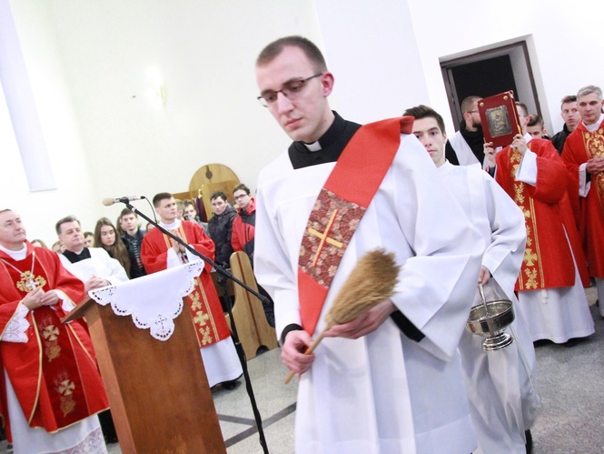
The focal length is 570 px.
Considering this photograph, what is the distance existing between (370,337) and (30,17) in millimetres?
9959

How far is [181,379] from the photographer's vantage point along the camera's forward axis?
318 centimetres

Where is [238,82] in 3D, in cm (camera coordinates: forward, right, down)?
(1071, -119, -270)

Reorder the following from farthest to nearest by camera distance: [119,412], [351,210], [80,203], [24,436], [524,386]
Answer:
1. [80,203]
2. [24,436]
3. [119,412]
4. [524,386]
5. [351,210]

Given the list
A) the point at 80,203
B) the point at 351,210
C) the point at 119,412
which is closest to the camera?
the point at 351,210

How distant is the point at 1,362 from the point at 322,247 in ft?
11.6

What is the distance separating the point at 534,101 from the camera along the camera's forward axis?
7872mm

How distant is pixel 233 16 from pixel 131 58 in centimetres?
208

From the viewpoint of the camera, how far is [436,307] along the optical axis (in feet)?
4.54

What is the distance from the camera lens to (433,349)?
1.41 meters

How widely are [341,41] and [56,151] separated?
255 inches

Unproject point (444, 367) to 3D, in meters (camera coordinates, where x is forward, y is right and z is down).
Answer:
(1.45, 0.36, 0.36)

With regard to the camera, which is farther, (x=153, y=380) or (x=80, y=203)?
(x=80, y=203)

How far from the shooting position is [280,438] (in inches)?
152

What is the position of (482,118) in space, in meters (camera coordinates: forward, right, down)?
(4.01, 1.28, -0.76)

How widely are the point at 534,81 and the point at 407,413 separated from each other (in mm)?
7425

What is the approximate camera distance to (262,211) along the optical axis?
1.67 metres

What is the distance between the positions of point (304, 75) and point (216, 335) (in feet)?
15.2

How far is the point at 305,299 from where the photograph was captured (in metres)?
1.49

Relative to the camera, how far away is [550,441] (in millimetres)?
2951

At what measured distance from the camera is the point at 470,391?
258cm

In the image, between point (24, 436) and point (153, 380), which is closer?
point (153, 380)

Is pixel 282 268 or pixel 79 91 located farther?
pixel 79 91
